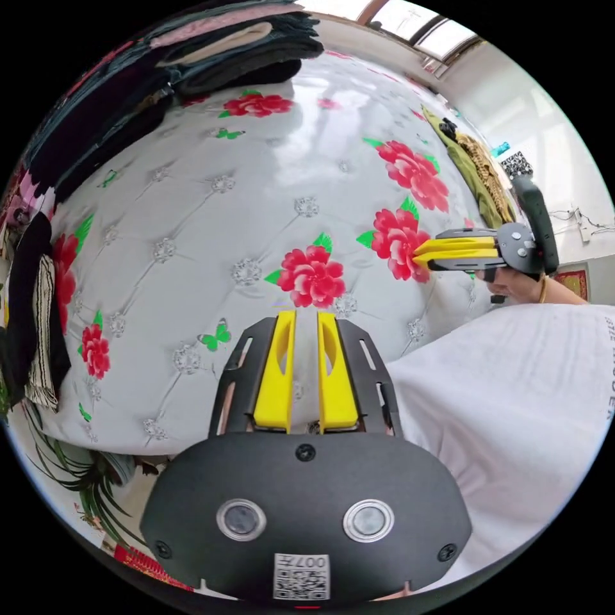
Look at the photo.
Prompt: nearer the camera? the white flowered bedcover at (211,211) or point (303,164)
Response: The white flowered bedcover at (211,211).

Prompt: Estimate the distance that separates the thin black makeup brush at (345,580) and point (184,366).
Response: The camera can't see the thin black makeup brush from here.

